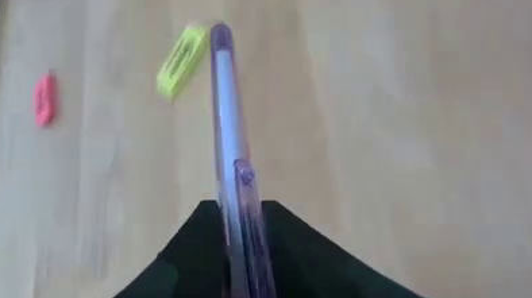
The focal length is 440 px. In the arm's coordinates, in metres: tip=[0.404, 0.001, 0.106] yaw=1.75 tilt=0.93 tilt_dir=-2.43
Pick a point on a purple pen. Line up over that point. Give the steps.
Purple pen: pixel (249, 297)
Where the gripper would land: (366, 272)
Offset right in the image ~ 0.009 m (as if seen from straight overhead; perspective puts the point's pixel left of the landing spot)
Offset up in the image ~ -0.019 m
Image right, in the arm's axes = (cos(yaw), sin(yaw)) = (cos(1.75), sin(1.75)) = (-0.178, 0.984)
Image up, in the arm's axes = (-sin(yaw), cos(yaw)) = (-0.984, -0.178)
Move = offset right * image right + offset up * image up = 0.009 * (-0.178, 0.984) + (-0.019) * (-0.984, -0.178) = (0.017, 0.012) m
Target = tip + move = (0.404, 0.001) + (0.017, 0.012) = (0.421, 0.013) m
Distance to move = sqrt(0.017**2 + 0.012**2) = 0.021 m
Lined up already (within 0.02 m)? 0.021 >= 0.02, so no
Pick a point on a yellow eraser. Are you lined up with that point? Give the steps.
Yellow eraser: pixel (189, 49)
Where the gripper would land: (366, 272)
Offset right in the image ~ -0.090 m
Offset up in the image ~ 0.150 m
Image right, in the arm's axes = (cos(yaw), sin(yaw)) = (cos(1.75), sin(1.75)) = (-0.178, 0.984)
Image up, in the arm's axes = (-sin(yaw), cos(yaw)) = (-0.984, -0.178)
Move = offset right * image right + offset up * image up = -0.090 * (-0.178, 0.984) + 0.150 * (-0.984, -0.178) = (-0.132, -0.115) m
Target = tip + move = (0.404, 0.001) + (-0.132, -0.115) = (0.272, -0.114) m
Distance to move = sqrt((-0.132)**2 + (-0.115)**2) = 0.175 m
Lined up (within 0.02 m)? 0.175 >= 0.02, so no
